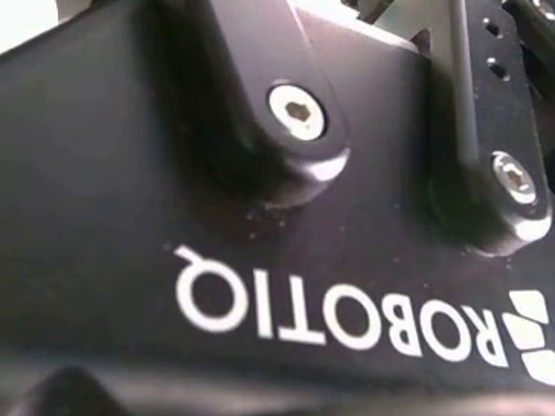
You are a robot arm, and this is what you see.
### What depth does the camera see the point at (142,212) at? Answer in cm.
roughly 6.9 cm

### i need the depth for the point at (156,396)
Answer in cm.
roughly 6.0 cm

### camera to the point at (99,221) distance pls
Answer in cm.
roughly 6.6 cm

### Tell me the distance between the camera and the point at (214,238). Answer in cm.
roughly 7.1 cm

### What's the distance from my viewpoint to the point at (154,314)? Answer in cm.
roughly 6.4 cm

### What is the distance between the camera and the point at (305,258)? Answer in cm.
roughly 7.6 cm

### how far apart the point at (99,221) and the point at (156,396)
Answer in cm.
roughly 1.9 cm

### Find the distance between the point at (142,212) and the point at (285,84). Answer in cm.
roughly 2.5 cm

